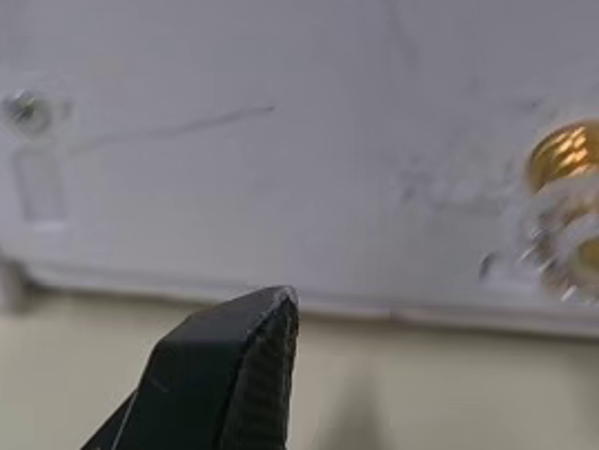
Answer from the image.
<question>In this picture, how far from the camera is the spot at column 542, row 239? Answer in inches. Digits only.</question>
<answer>4.0</answer>
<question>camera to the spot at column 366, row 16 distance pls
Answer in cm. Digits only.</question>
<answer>9.3</answer>
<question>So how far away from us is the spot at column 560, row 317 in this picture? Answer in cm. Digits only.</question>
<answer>11.4</answer>
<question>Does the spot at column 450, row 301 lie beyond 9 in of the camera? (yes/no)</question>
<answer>No</answer>
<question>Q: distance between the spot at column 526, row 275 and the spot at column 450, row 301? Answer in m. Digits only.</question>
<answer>0.011</answer>
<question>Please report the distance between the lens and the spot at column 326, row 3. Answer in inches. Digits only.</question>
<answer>3.6</answer>
